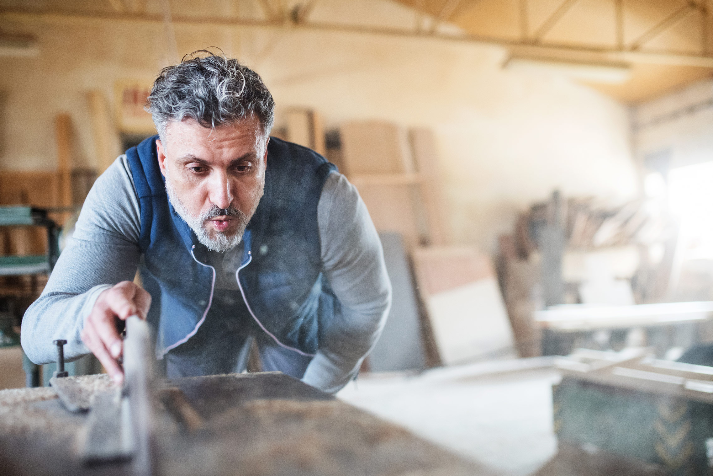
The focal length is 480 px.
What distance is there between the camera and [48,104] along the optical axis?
3248 millimetres

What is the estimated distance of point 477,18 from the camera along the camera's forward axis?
12.0 ft

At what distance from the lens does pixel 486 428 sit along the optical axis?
2.30 metres

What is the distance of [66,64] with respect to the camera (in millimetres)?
3186

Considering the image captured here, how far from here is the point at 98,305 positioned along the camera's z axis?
0.66 metres

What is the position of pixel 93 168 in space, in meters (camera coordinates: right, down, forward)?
(-1.78, -0.47, 3.21)

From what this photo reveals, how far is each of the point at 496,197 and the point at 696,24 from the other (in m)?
1.76

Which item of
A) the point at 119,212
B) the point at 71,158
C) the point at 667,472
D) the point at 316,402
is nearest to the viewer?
the point at 316,402

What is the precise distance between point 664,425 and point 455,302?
6.27 feet

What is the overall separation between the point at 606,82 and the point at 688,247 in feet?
5.05

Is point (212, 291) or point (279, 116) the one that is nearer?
point (212, 291)

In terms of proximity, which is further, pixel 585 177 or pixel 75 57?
pixel 585 177

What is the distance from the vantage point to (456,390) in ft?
9.66

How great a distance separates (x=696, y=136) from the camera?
13.6ft

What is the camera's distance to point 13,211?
3.43 ft

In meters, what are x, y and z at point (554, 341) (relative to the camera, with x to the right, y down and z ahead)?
(1.47, 0.77, 3.59)

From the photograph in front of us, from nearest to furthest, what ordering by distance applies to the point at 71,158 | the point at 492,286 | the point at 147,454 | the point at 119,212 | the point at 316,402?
the point at 147,454 → the point at 316,402 → the point at 119,212 → the point at 71,158 → the point at 492,286

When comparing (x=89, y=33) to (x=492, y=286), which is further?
(x=492, y=286)

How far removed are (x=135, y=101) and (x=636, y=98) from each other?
4.14 m

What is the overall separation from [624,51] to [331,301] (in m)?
3.29

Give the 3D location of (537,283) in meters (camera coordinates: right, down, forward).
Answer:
(1.52, 0.38, 4.07)

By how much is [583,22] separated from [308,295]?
11.2 feet

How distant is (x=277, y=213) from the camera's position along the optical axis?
90 cm
